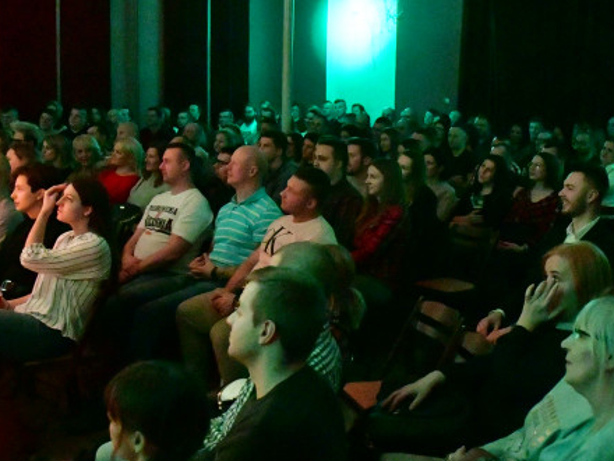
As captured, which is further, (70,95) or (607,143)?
(70,95)

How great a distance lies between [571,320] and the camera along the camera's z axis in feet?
8.45

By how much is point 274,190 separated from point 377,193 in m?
1.45

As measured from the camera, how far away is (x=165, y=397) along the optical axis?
1.59 meters

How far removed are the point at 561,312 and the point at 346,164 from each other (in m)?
3.31

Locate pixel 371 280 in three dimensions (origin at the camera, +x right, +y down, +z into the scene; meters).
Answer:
(0.29, 0.22, 4.09)

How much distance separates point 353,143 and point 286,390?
3.88 metres

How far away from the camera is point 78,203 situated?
357 cm

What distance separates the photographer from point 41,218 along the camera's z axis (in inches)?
151

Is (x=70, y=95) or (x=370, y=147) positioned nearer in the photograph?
(x=370, y=147)

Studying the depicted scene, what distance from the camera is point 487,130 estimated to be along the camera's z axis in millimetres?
11298

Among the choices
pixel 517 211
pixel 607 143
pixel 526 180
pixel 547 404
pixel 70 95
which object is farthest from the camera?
pixel 70 95

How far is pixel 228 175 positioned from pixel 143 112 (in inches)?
373

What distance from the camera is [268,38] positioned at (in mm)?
15042

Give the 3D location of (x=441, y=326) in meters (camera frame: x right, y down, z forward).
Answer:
(0.47, 0.33, 3.15)

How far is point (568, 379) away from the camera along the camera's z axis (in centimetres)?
187

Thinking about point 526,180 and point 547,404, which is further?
point 526,180

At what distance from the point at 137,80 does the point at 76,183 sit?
33.3ft

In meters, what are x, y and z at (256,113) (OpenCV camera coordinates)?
(-0.76, -1.78, 14.02)

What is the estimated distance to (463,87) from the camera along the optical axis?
13279 millimetres

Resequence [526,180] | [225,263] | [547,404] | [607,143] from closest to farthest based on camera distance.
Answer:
[547,404], [225,263], [526,180], [607,143]

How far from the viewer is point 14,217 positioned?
4085 mm

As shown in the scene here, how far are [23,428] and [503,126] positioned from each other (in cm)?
1057
